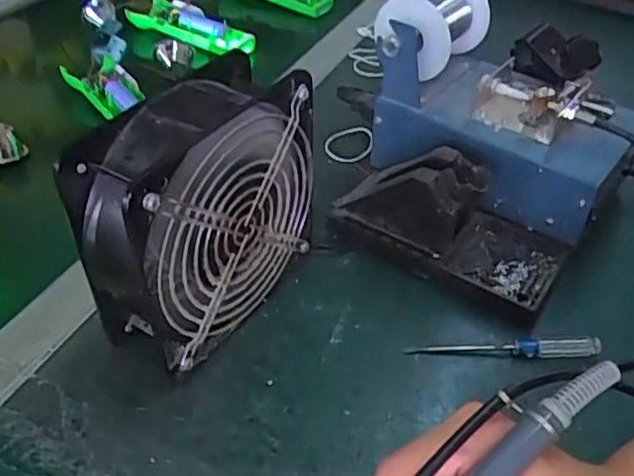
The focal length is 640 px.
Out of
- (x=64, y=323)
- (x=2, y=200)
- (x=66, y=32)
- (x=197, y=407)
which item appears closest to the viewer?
(x=197, y=407)

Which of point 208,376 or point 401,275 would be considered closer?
point 208,376

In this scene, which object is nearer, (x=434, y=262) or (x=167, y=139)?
(x=167, y=139)

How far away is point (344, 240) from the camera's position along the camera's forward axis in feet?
1.58

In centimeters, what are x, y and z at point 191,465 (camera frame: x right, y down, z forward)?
(-6.9, 12.5, 35.1)

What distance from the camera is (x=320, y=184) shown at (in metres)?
0.53

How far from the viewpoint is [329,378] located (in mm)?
396

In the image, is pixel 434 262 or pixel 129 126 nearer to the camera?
pixel 129 126

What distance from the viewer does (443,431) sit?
0.834 ft

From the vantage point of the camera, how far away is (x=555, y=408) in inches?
9.58

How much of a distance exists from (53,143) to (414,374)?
1010 millimetres

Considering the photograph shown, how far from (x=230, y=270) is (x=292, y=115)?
0.10 metres

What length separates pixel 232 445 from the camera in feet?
1.19

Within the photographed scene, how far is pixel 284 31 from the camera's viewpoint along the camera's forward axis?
2.992ft

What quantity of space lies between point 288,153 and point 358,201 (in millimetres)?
91

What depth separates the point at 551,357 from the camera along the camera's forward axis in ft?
1.33

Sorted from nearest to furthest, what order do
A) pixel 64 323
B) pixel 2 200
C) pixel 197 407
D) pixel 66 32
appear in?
1. pixel 197 407
2. pixel 64 323
3. pixel 2 200
4. pixel 66 32

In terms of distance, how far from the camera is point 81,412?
1.240ft

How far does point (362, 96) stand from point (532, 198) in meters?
0.17

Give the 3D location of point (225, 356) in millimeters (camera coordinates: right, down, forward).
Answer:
(-58, 75, 406)

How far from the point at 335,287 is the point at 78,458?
194 mm

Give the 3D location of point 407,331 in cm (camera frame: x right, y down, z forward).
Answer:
(5.9, 6.1, 42.1)

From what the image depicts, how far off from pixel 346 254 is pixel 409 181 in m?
0.07
